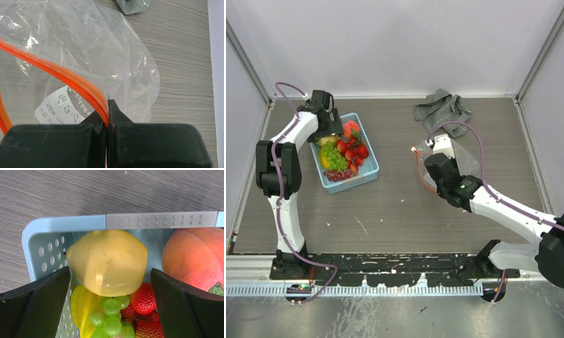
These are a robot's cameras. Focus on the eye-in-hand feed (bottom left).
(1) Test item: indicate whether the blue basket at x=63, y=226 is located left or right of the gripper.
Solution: Left
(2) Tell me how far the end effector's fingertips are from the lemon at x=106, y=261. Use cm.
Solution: Around 3.2 cm
